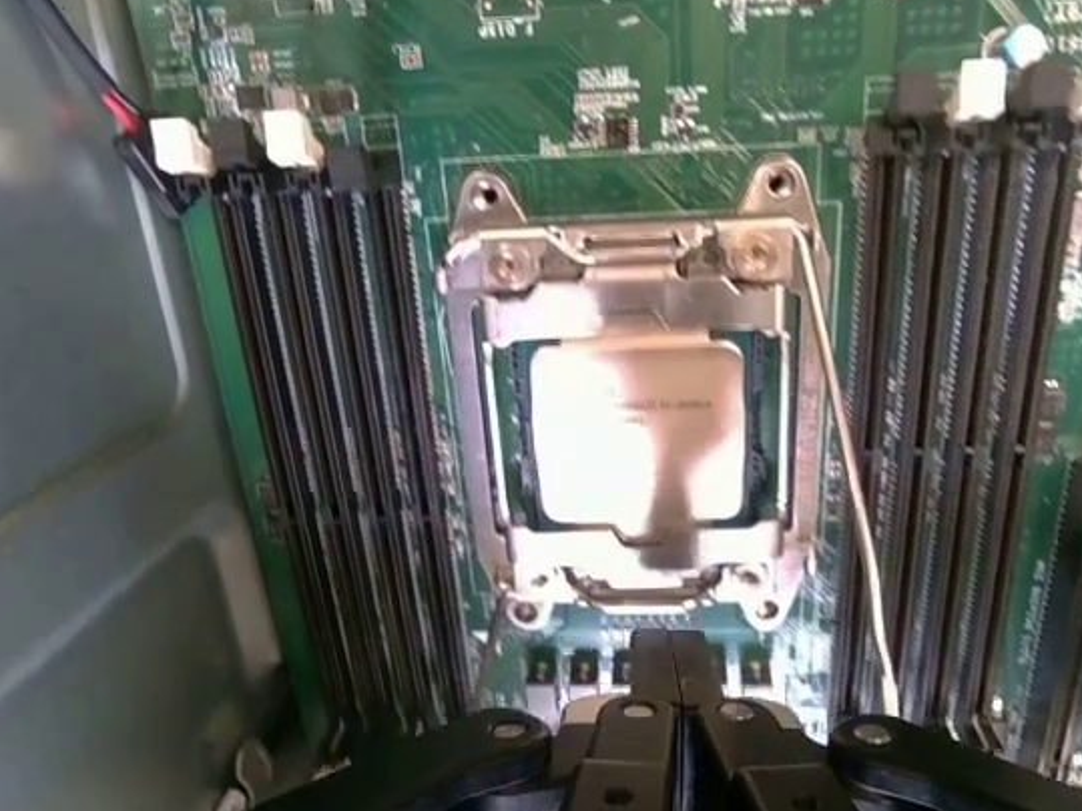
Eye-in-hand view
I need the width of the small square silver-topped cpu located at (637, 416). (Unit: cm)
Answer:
4.3
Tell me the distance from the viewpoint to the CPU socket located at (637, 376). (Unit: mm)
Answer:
158
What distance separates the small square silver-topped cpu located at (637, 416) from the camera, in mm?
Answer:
161
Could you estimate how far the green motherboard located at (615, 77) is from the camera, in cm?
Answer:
14.5
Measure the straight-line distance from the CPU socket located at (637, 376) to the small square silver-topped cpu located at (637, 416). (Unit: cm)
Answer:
0.8
